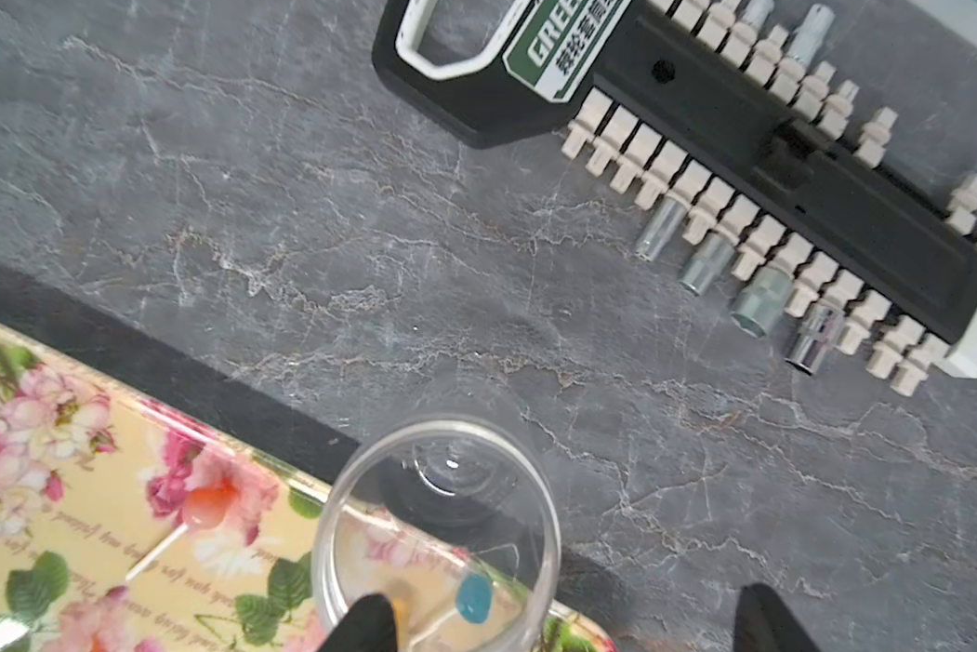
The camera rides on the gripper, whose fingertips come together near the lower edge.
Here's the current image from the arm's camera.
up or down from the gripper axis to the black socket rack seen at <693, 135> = up
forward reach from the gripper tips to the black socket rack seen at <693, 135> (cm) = 18.6
